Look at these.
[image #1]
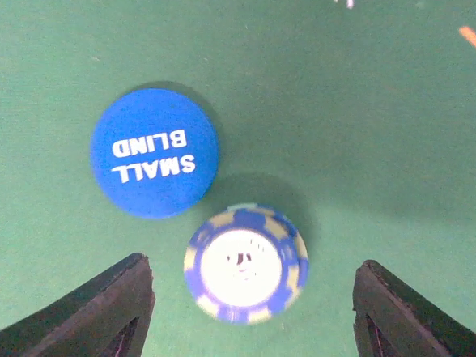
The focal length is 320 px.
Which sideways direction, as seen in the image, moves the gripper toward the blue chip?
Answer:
left
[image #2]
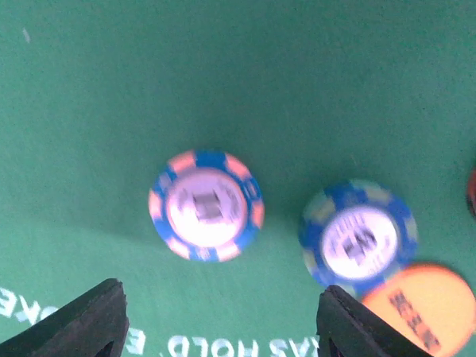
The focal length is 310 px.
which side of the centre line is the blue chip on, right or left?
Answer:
right
